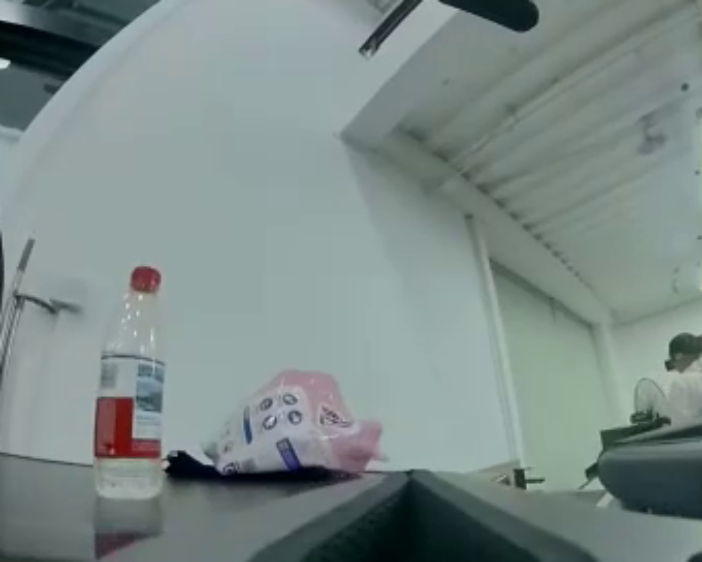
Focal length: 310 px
How far away does the surface at (554, 189) sit from the point where this was shot?
=> Approx. 2.18 meters
Depth check: which is nearer the camera, the surface at (250, 412) or the surface at (597, 246)?
=> The surface at (250, 412)
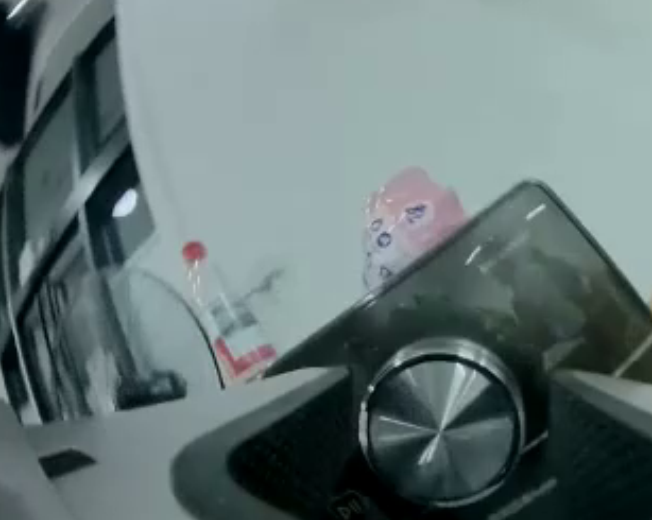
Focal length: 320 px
How far away does the surface at (476, 151) sit from the point where this was shot?
=> Approx. 0.82 meters
Depth check: which is nearer the camera, the surface at (419, 47) or the surface at (532, 230)?
=> The surface at (532, 230)
